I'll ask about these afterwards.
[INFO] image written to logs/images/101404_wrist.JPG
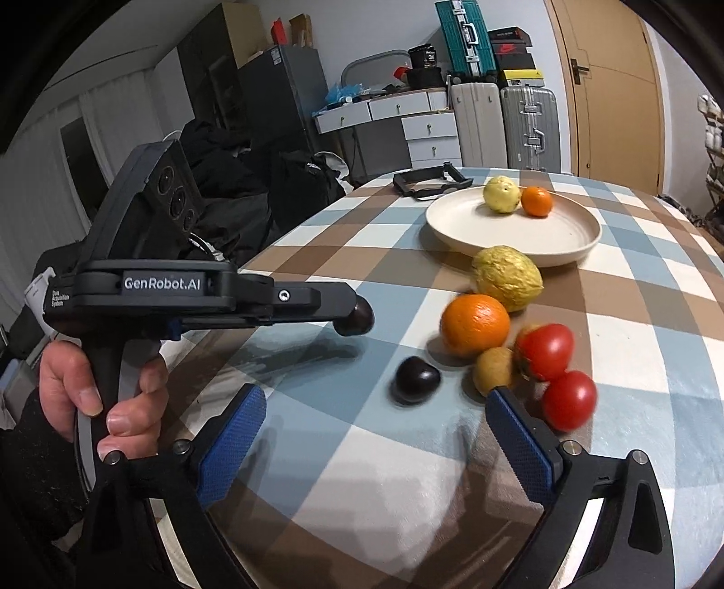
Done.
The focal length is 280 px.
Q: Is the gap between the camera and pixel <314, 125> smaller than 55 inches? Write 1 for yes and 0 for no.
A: 0
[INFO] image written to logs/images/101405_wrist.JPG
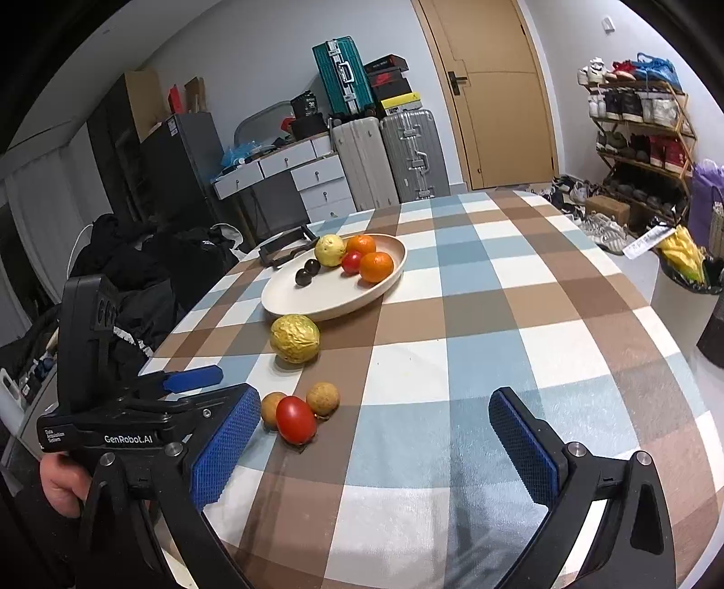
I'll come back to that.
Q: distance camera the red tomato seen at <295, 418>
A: About 7.2 inches
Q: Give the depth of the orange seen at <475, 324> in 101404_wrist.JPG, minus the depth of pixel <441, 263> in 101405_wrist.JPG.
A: -8.5 inches
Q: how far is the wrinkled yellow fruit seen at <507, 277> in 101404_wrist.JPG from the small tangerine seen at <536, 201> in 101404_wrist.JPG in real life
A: About 8.0 inches
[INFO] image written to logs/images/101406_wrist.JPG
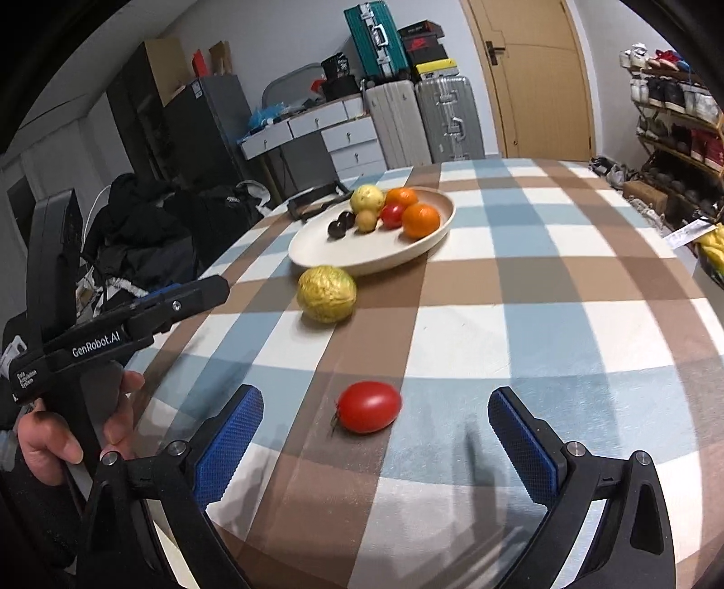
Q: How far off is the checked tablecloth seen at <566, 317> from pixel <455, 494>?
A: About 5.8 inches
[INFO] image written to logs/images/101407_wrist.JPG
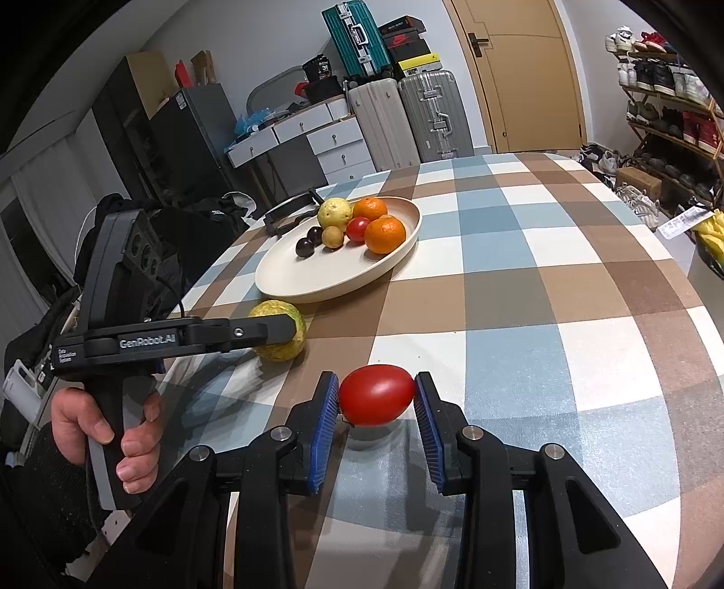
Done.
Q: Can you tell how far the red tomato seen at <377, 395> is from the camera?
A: About 4.6 inches
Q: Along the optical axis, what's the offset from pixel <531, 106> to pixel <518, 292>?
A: About -61.2 inches
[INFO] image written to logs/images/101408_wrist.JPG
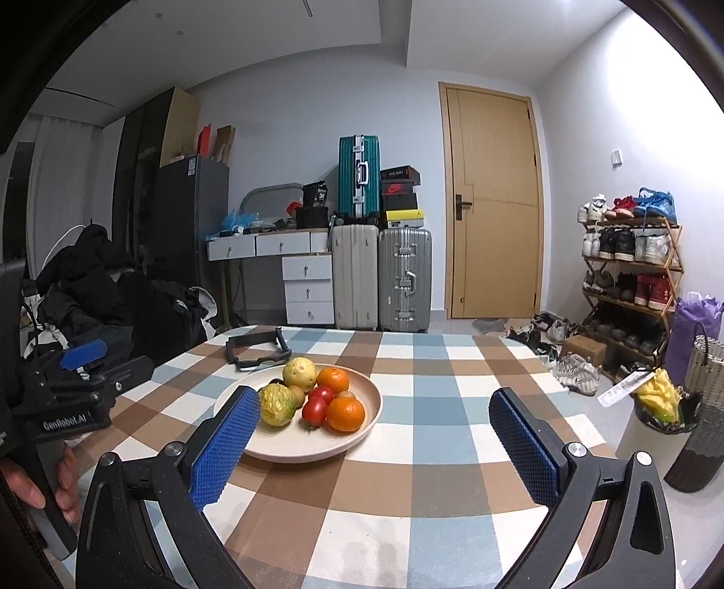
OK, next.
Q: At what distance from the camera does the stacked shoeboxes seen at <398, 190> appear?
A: About 81.2 inches
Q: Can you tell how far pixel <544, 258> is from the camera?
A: About 103.6 inches
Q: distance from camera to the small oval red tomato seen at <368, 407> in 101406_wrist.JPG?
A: About 5.7 inches
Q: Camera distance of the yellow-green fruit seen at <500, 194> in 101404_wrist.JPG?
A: About 11.7 inches
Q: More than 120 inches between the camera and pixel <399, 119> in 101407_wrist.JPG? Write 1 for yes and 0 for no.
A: 0
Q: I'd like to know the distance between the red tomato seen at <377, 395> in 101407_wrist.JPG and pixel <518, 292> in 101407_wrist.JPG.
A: About 5.9 inches
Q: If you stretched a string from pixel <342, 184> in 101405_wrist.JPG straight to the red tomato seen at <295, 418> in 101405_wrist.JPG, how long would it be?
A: About 79.1 inches
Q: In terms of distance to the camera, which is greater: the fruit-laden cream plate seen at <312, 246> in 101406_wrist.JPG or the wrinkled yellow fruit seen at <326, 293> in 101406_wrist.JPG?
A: The fruit-laden cream plate
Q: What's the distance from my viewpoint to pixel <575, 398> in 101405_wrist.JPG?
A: About 6.2 inches
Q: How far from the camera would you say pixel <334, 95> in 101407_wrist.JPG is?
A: About 61.1 inches
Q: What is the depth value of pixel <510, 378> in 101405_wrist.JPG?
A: About 7.6 inches
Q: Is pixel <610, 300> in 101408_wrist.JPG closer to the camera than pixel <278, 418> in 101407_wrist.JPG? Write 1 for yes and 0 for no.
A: 0
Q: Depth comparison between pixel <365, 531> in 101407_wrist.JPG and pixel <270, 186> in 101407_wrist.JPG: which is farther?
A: Pixel <270, 186> in 101407_wrist.JPG
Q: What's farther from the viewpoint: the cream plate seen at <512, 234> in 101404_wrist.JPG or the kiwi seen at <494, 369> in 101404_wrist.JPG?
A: The cream plate
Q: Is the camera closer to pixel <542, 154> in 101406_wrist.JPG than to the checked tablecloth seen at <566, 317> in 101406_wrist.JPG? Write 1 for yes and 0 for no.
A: 0
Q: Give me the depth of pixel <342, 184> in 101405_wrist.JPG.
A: About 74.7 inches
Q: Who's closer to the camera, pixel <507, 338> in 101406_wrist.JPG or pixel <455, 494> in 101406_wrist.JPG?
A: Pixel <455, 494> in 101406_wrist.JPG
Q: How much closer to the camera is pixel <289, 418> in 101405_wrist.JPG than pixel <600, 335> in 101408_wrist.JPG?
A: 47.8 inches
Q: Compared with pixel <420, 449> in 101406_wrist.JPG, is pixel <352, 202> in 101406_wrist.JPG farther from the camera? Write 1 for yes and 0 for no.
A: 1
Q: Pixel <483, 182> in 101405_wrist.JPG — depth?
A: About 95.7 inches
